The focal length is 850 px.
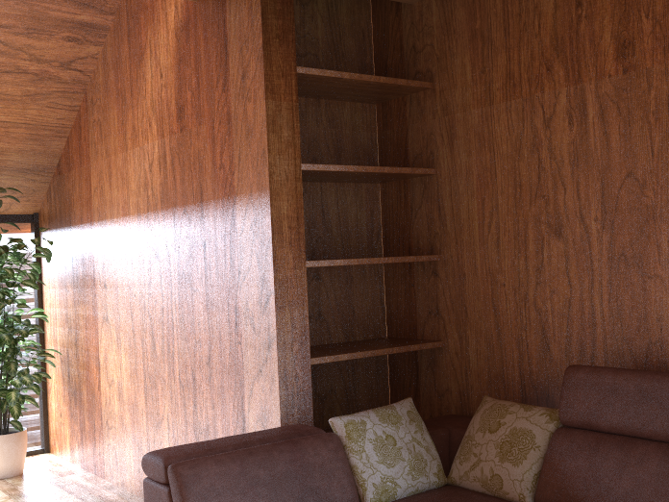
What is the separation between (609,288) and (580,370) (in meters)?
0.34

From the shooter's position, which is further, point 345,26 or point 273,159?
point 345,26

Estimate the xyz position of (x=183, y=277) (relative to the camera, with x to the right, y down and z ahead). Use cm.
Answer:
(-68, 12, 391)

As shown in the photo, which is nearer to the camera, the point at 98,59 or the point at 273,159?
the point at 273,159

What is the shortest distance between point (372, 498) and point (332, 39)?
6.88 feet

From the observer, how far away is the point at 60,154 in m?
5.29

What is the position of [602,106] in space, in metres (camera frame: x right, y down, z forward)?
(0.95, -0.51, 2.97)

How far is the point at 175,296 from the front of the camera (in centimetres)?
399

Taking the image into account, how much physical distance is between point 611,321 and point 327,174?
1.30 metres

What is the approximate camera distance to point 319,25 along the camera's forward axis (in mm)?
3906

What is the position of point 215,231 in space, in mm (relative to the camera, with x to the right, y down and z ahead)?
(-495, -83, 3629)

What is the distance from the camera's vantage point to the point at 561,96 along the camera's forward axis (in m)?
3.12

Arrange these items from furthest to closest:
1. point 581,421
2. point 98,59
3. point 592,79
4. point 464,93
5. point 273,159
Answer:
point 98,59, point 464,93, point 273,159, point 592,79, point 581,421

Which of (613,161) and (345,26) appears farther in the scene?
(345,26)

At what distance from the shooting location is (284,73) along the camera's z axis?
10.8 ft

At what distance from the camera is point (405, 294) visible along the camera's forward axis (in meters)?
3.93

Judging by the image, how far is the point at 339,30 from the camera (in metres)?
3.97

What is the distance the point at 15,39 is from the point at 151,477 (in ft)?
8.55

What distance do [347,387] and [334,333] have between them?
258mm

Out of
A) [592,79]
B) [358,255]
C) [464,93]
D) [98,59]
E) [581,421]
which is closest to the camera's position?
[581,421]

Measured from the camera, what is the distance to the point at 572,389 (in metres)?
2.83

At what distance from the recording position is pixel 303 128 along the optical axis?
3.84 m

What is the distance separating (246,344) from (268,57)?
113cm
